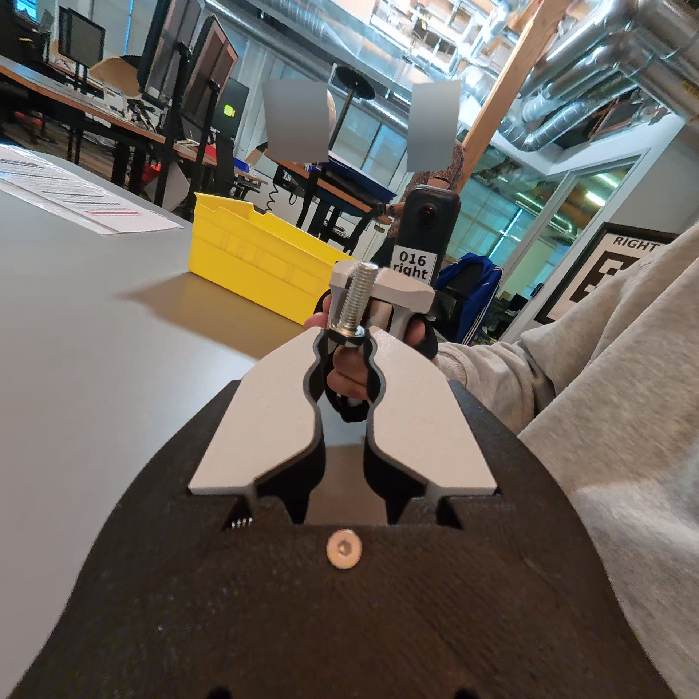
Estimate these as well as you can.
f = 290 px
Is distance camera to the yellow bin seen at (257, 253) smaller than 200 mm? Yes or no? No.
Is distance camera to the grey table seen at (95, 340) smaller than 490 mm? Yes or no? Yes.
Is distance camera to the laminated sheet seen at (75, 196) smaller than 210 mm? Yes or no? No.
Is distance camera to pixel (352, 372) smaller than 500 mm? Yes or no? Yes.
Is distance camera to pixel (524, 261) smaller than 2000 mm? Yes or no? No.
